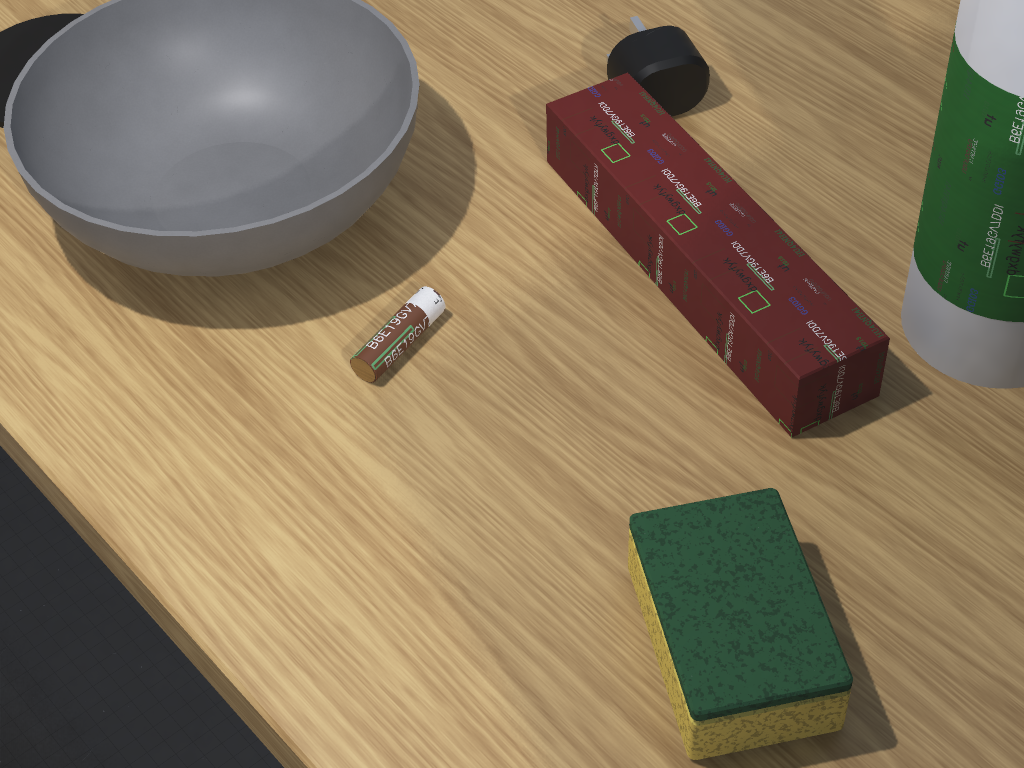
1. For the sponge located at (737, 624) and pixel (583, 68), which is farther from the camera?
pixel (583, 68)
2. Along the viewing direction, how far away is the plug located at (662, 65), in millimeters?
832
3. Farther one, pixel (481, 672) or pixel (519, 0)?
pixel (519, 0)
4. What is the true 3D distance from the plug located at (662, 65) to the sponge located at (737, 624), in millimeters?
315
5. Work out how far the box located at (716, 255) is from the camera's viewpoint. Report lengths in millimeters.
742
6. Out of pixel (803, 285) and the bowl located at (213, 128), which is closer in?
pixel (803, 285)
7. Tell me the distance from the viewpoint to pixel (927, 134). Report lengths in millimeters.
846
